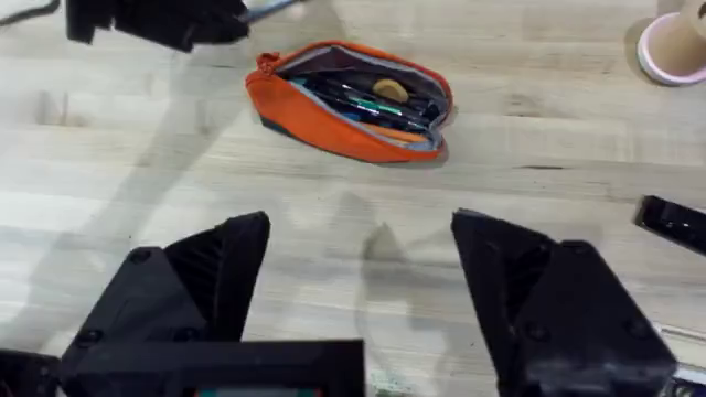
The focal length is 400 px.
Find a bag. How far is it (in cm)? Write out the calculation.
Position in the image: (295, 111)
Edges: (251, 73), (441, 124)
Size in pixels = sqrt((441 - 251)^2 + (124 - 73)^2) = 197 px
Real size: about 20.8 cm
Depth = focal length * real size / size in pixels = 400 * 20.8 / 197 = 42.2 cm
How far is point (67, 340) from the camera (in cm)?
49.6
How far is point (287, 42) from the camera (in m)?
0.507
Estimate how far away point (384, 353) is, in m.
0.449
